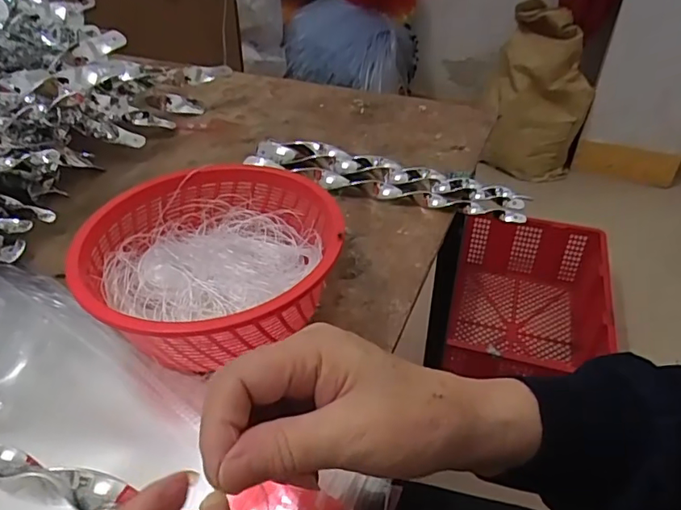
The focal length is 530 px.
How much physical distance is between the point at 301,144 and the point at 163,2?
0.764 meters

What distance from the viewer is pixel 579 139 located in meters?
1.849

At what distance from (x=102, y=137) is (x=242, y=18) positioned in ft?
3.577

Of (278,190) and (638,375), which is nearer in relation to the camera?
(638,375)

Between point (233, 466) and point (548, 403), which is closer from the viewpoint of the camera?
point (233, 466)

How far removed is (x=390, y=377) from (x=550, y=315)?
4.194ft

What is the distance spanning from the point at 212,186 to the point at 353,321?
0.161m

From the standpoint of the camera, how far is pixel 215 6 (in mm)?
1129

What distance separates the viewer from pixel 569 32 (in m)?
1.671

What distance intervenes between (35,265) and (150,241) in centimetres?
13.0

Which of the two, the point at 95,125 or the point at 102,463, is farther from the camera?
the point at 95,125

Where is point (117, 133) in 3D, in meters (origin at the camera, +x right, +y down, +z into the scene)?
(-0.251, -0.137, 0.597)

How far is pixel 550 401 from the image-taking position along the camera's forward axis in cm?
29.1

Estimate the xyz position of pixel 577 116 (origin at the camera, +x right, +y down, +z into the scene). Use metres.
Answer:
(0.812, -0.475, 1.817)

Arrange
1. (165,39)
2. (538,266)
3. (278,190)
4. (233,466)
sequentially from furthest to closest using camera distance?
(538,266), (165,39), (278,190), (233,466)

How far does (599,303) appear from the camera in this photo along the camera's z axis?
1.349 meters

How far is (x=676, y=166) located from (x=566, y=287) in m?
0.805

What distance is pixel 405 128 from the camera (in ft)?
2.145

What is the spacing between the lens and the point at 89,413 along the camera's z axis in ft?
1.148

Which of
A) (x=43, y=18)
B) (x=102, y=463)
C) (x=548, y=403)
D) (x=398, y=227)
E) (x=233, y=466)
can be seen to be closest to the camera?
(x=233, y=466)

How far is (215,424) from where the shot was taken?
207mm

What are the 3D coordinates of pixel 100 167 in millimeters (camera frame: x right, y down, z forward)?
(-267, -97, 589)

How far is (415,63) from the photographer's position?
202.6cm
